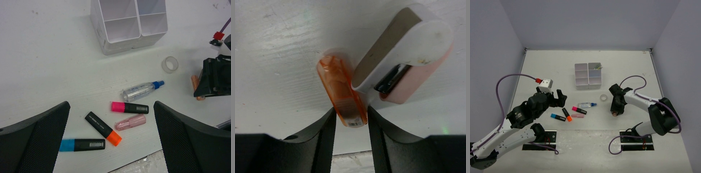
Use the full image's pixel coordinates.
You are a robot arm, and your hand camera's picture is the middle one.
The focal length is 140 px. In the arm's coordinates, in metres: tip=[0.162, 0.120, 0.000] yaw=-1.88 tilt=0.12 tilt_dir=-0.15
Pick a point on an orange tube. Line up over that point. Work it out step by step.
Orange tube: at (339, 86)
Where the gripper would land: (352, 105)
Gap right in the image ~ -0.009 m
Gap up in the image ~ 0.041 m
Image right, in the arm's axes = (cos(yaw), sin(yaw)) = (cos(-1.88), sin(-1.88)) = (-0.304, -0.953)
Image up, in the arm's axes = (-sin(yaw), cos(yaw)) = (0.953, -0.304)
Move = gap right * image right + gap up * image up = -0.009 * (-0.304, -0.953) + 0.041 * (0.953, -0.304) = (0.042, -0.004) m
New position = tip + move = (0.162, 0.120) + (0.042, -0.004) = (0.204, 0.116) m
Length of the move = sqrt(0.042**2 + (-0.004)**2) = 0.042 m
Lined up to begin with (within 0.02 m)? 0.042 >= 0.02, so no
